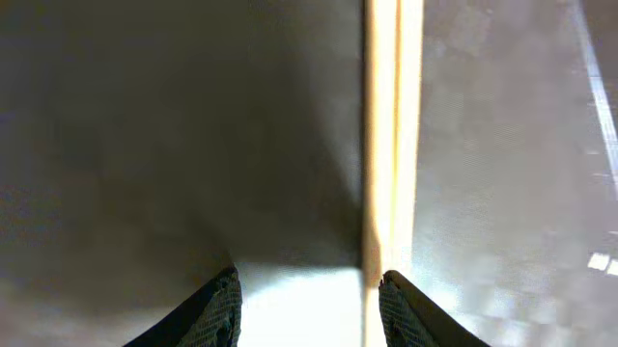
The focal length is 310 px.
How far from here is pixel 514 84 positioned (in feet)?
0.344

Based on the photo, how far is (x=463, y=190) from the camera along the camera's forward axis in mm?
109

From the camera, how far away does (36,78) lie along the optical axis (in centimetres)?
7.8

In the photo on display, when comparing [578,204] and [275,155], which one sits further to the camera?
[578,204]

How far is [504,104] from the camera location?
0.347ft

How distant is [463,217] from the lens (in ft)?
0.364

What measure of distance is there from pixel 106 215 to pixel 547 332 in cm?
17.4

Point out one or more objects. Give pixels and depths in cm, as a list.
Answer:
- chopsticks (392, 145): 9.9 cm

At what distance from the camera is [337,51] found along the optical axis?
0.298 feet

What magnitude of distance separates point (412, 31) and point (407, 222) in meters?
0.060

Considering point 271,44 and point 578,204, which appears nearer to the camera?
point 271,44

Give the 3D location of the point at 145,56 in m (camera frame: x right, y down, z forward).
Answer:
(-0.044, -0.031, 0.082)

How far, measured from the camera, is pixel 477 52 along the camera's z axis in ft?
0.328

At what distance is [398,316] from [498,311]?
0.073 meters

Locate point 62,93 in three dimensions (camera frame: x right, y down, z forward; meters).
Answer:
(-0.064, -0.021, 0.080)

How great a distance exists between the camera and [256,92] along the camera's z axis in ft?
0.291

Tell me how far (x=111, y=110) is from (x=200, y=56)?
2.8 cm
